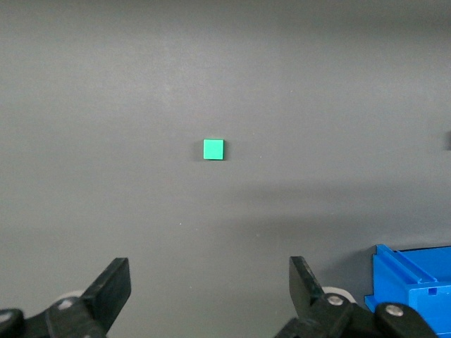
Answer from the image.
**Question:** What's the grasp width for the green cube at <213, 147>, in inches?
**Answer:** roughly 1.4 inches

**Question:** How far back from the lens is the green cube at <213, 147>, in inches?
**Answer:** roughly 19.7 inches

